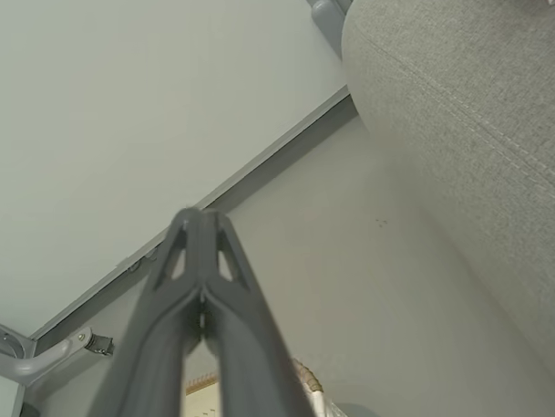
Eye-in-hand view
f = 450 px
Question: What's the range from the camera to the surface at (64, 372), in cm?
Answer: 94.1 cm

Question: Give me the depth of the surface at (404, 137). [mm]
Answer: 369 mm

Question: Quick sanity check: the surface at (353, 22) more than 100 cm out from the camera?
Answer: no

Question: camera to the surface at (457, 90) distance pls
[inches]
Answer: 11.9 in

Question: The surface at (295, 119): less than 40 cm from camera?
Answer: no

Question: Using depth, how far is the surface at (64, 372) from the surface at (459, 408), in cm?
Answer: 80.0 cm

